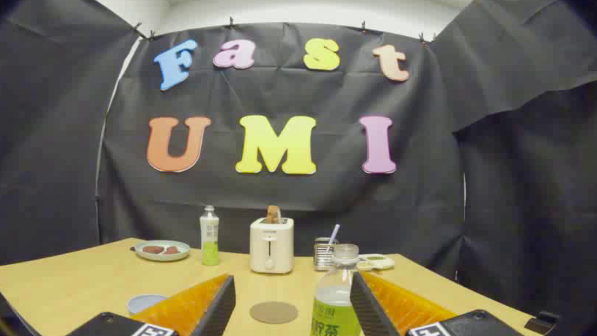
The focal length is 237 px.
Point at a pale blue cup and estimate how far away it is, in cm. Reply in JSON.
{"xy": [146, 302], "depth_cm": 24.0}
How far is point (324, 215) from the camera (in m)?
0.955
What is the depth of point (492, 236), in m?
0.626
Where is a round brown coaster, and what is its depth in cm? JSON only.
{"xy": [274, 312], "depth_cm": 38.9}
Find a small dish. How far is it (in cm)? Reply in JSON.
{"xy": [376, 262], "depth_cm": 69.3}
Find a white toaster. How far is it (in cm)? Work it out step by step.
Position in the image: (272, 247)
Opposite edges: (249, 244), (293, 244)
Size in the image = 293 − 249 = 44 px
Actual size ≈ 12.7 cm
Distance from the camera = focal length × actual size / size in the image = 237 × 12.7 / 44 = 68.4 cm
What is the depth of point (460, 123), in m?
0.845
